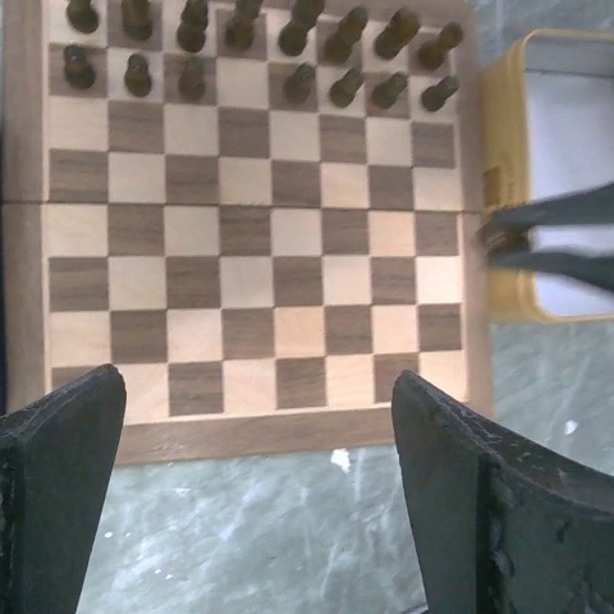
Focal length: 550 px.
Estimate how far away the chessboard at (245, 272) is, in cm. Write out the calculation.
Real size: about 23.4 cm
Endpoints: (238, 53), (251, 453)
Size in pixels = sqrt((251 - 238)^2 + (453 - 53)^2) = 400 px
Depth = focal length * real size / size in pixels = 550 * 23.4 / 400 = 32.2 cm
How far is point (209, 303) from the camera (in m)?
0.314
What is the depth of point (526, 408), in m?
0.390
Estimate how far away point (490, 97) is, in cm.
36.0
